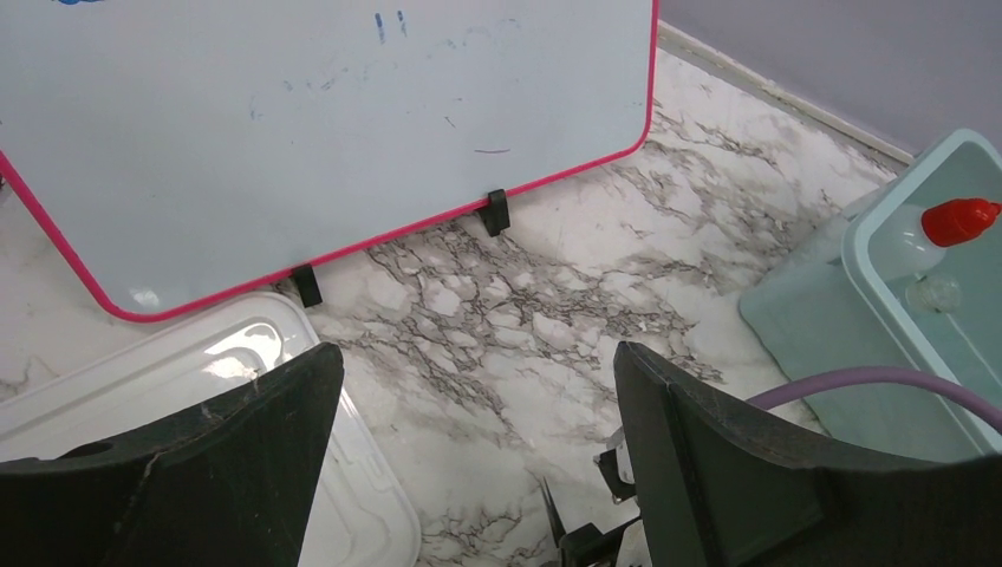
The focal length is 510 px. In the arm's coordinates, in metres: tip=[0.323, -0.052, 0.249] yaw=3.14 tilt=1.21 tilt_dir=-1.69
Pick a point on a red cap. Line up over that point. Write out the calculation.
Red cap: pixel (958, 219)
Going straight down, the gripper lands at: (396, 415)
Offset right in the picture ≈ 0.400 m
Offset up in the picture ≈ 0.140 m
Picture right, in the arm's axes = (cos(yaw), sin(yaw)) = (cos(3.14), sin(3.14)) = (-1.000, 0.002)
Picture up, in the arm's axes = (-sin(yaw), cos(yaw)) = (-0.002, -1.000)
Move = offset right × picture right + offset up × picture up = 0.400 × (-1.000, 0.002) + 0.140 × (-0.002, -1.000) = (-0.400, -0.139) m
New position = tip + move = (0.323, -0.052) + (-0.400, -0.139) = (-0.077, -0.191) m
Distance to move = √((-0.400)² + (-0.139)²) = 0.423 m
Lined up before the move (within 0.02 m)? 0.423 ≥ 0.02, so no
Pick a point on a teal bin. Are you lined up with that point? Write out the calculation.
Teal bin: pixel (833, 319)
Going straight down, the gripper lands at: (396, 415)
Offset right in the picture ≈ 0.309 m
Offset up in the picture ≈ 0.066 m
Picture right, in the arm's axes = (cos(yaw), sin(yaw)) = (cos(3.14), sin(3.14)) = (-1.000, 0.002)
Picture up, in the arm's axes = (-sin(yaw), cos(yaw)) = (-0.002, -1.000)
Move = offset right × picture right + offset up × picture up = 0.309 × (-1.000, 0.002) + 0.066 × (-0.002, -1.000) = (-0.309, -0.065) m
New position = tip + move = (0.323, -0.052) + (-0.309, -0.065) = (0.014, -0.117) m
Distance to move = √((-0.309)² + (-0.065)²) = 0.316 m
Lined up (within 0.02 m)? 0.316 ≥ 0.02, so no
